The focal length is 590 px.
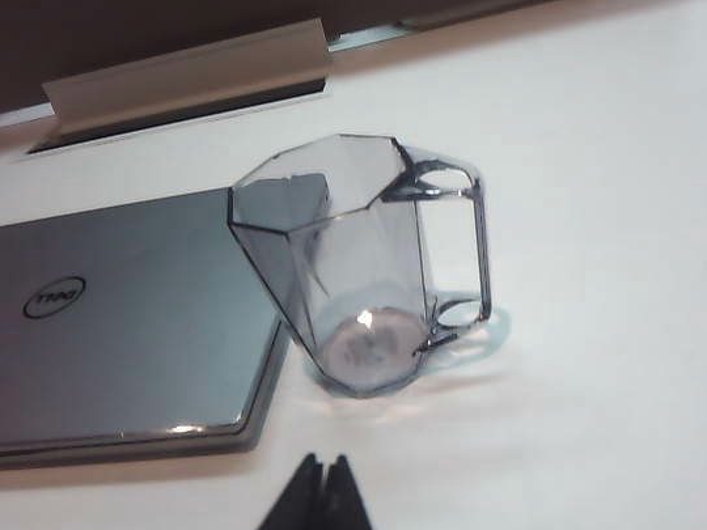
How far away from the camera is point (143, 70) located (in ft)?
2.435

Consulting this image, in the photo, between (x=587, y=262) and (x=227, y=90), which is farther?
(x=227, y=90)

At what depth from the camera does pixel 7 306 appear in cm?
40.0

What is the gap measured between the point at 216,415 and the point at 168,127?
487 millimetres

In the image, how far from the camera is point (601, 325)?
279 millimetres

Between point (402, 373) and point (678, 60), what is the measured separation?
0.387m

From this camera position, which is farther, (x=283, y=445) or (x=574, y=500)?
(x=283, y=445)

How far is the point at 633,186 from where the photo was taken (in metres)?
0.360

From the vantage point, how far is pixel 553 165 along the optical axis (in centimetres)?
40.3

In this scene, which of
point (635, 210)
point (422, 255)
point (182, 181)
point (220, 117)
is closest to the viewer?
point (422, 255)

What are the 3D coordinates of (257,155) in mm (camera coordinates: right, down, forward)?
(-89, -102, 551)

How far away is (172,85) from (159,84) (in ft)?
0.053

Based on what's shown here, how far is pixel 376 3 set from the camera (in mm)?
701

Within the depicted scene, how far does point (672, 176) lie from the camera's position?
0.358m

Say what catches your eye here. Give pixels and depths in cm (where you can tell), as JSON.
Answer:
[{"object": "closed silver laptop", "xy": [102, 330], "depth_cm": 34.9}, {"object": "water cup", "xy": [364, 265]}]

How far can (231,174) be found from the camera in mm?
531

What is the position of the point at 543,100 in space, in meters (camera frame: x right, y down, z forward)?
(0.159, -0.138, 0.488)

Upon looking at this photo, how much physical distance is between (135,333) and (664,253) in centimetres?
28.9
